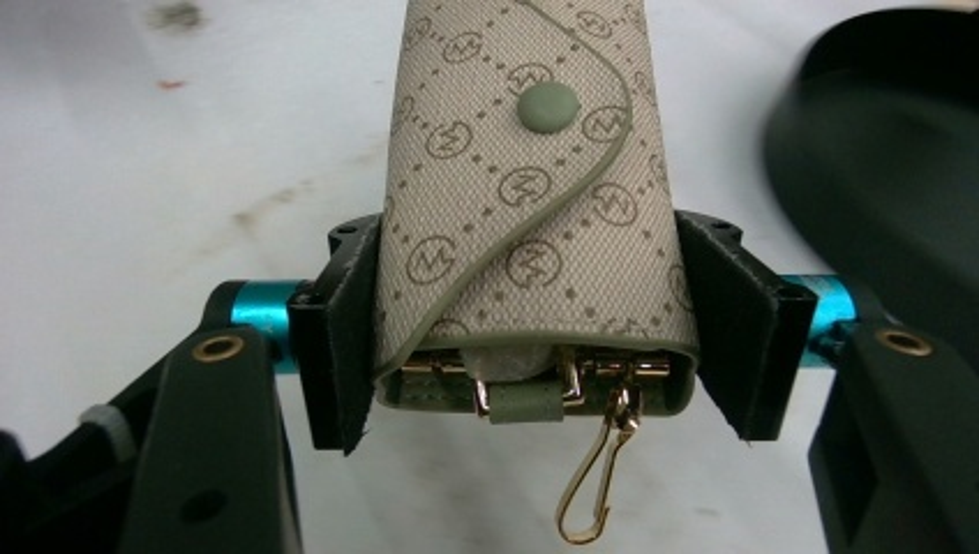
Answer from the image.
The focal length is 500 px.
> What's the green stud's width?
approximately 11 mm
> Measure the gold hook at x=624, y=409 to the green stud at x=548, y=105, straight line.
approximately 57 mm
